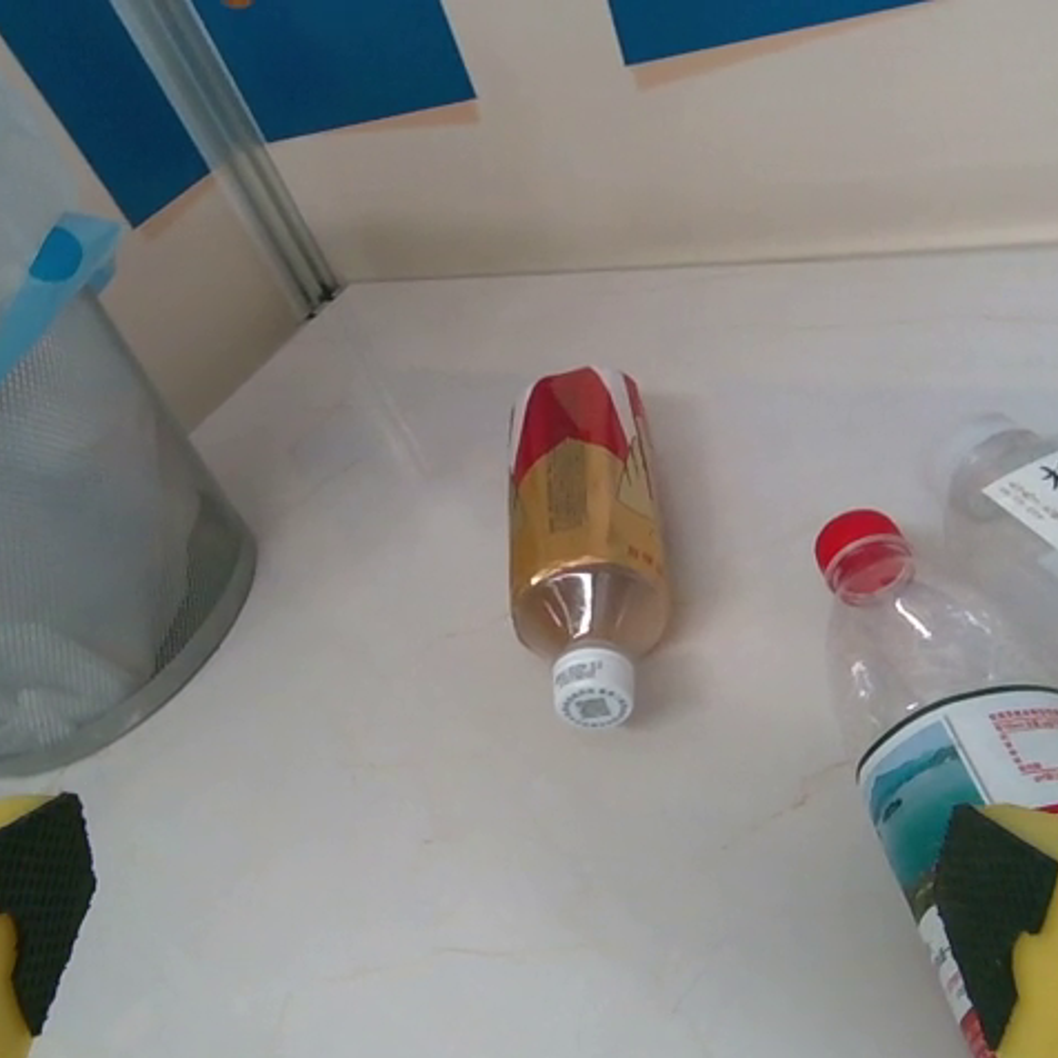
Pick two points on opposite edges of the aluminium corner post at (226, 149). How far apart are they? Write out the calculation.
True span ≈ 5.4 cm
Edges: (206, 161), (258, 131)
Span in pixels = √((258 - 206)² + (161 - 131)²) = 60 px
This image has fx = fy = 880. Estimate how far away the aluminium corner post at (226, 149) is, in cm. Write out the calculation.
Depth = focal length × true span / span in pixels = 880 × 5.4 / 60 = 79.2 cm
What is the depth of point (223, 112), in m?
0.759
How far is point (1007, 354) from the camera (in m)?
0.422
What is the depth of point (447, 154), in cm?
68.0
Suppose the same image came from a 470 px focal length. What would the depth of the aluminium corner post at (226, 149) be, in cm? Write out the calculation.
Depth = focal length × true span / span in pixels = 470 × 5.4 / 60 = 42.3 cm
